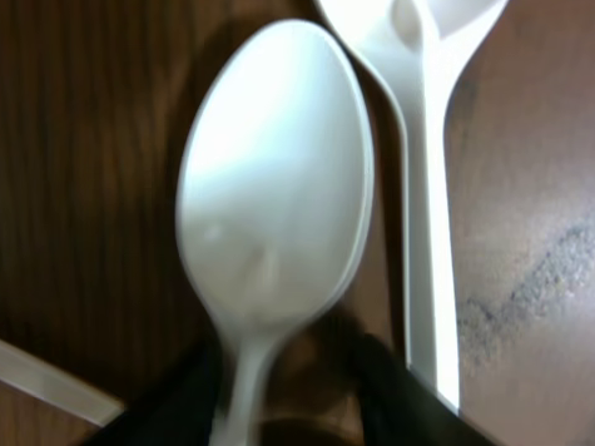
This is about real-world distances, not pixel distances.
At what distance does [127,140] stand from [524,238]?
90 mm

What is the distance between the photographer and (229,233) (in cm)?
8.3

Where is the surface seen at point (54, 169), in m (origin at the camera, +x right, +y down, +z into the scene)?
(-0.057, -0.012, 0.092)

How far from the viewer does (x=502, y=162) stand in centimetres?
8.6

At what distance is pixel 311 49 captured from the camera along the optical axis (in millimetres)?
77

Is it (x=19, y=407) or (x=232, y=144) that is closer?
(x=232, y=144)

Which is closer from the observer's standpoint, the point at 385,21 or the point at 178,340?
the point at 385,21

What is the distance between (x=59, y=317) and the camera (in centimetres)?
10.1

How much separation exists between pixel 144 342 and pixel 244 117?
62 millimetres

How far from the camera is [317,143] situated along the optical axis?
79mm

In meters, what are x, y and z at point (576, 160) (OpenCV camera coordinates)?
(0.057, -0.013, 0.085)

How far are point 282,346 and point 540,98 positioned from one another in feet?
0.253

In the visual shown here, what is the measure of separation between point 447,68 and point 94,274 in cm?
9.2

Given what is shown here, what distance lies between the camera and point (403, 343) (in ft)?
0.316

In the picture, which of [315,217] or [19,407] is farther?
[19,407]

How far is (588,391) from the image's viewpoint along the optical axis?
9.7 centimetres

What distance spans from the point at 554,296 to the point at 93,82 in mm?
112

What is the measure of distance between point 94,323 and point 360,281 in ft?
0.220

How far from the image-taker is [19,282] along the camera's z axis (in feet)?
0.326

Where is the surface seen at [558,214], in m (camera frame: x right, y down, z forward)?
(0.055, -0.002, 0.088)

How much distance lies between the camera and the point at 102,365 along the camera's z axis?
10.3 cm
